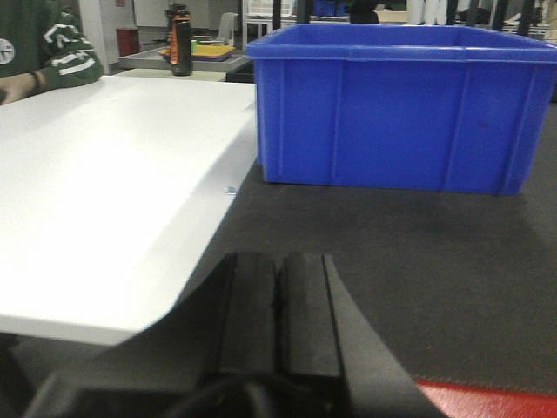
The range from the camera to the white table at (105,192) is 0.567 m.
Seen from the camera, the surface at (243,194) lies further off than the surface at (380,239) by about 0.095 m.
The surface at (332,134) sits 0.509 m from the camera.
